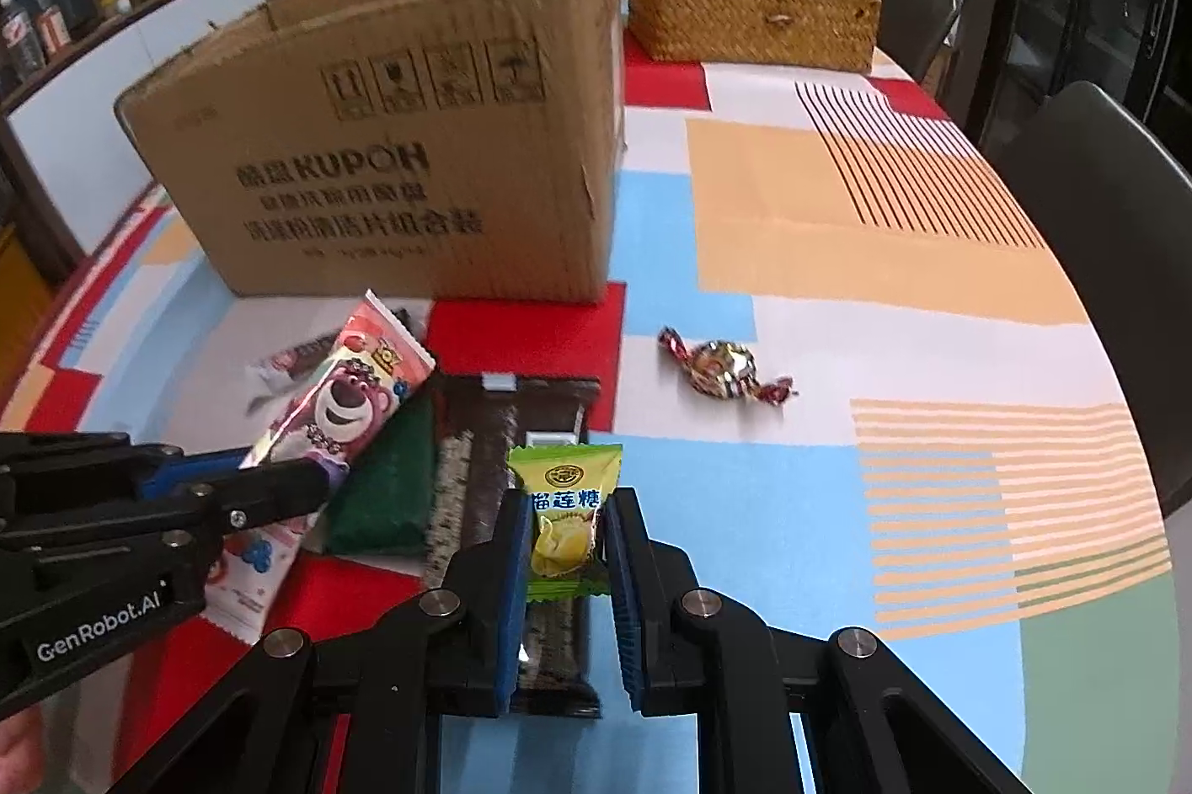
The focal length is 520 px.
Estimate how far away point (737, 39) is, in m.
0.406
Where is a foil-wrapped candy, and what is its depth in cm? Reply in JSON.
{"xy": [725, 366], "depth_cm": 19.6}
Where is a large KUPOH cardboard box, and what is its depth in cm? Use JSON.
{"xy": [409, 156], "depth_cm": 17.8}
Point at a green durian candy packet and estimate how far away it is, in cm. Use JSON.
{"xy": [565, 509], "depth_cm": 11.4}
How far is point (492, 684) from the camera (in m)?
0.060
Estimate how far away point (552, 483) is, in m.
0.120
